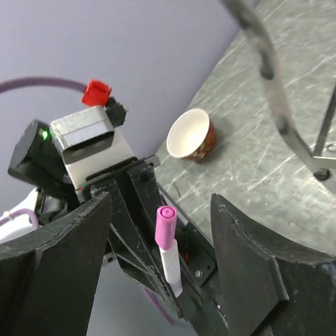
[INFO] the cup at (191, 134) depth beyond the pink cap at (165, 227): 45.9 cm
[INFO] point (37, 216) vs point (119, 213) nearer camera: point (119, 213)
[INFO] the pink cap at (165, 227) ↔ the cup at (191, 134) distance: 47.5 cm
